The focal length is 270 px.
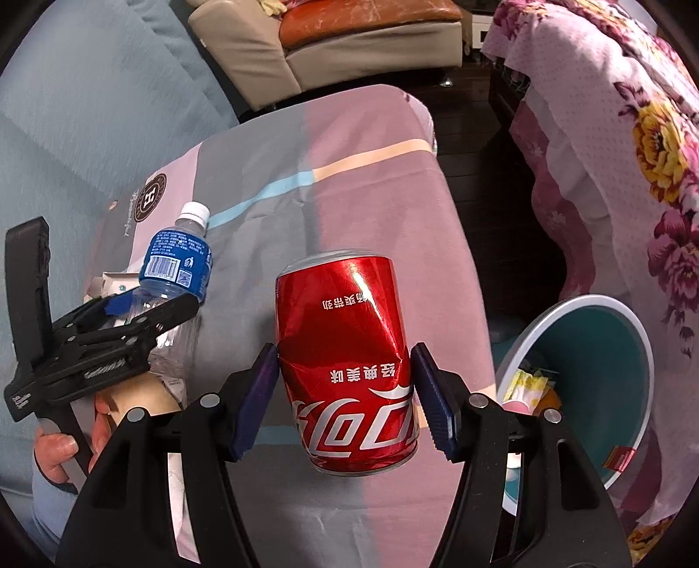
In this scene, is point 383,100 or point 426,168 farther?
point 383,100

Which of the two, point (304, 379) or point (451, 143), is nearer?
point (304, 379)

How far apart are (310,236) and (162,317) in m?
0.128

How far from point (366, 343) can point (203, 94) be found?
0.965m

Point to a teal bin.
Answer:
(612, 376)

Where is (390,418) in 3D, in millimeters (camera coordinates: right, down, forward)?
(18, 53, 94)

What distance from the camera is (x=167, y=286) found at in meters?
0.182

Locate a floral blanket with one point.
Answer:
[634, 153]

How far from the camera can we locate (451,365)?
0.158 meters

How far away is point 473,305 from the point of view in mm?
166

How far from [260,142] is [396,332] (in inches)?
10.70

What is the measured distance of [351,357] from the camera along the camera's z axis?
0.098 metres

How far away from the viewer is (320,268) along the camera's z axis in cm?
10.5

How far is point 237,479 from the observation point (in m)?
0.169

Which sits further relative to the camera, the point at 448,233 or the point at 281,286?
the point at 448,233

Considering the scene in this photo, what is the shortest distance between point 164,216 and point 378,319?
1.063 ft

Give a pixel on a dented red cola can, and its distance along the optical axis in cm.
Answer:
(350, 363), 9.8 cm

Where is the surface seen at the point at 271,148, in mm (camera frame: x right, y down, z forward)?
(-80, -145, 259)

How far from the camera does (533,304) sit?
1.913 ft

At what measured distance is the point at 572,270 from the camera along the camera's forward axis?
394 millimetres
